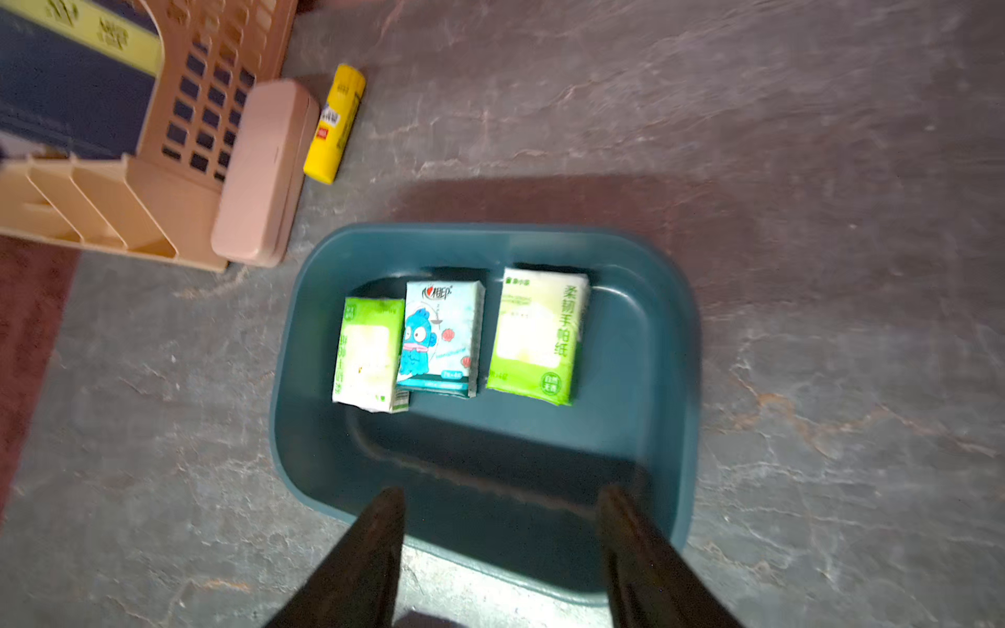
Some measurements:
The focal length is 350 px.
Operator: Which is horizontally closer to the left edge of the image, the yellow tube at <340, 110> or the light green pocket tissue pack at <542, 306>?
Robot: The yellow tube.
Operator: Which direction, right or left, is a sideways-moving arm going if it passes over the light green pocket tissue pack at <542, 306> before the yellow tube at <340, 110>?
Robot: Left.
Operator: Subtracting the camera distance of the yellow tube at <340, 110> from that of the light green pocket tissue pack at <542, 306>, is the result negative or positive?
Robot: Negative.
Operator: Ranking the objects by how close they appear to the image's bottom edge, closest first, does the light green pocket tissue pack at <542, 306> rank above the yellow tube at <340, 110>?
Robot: Yes.
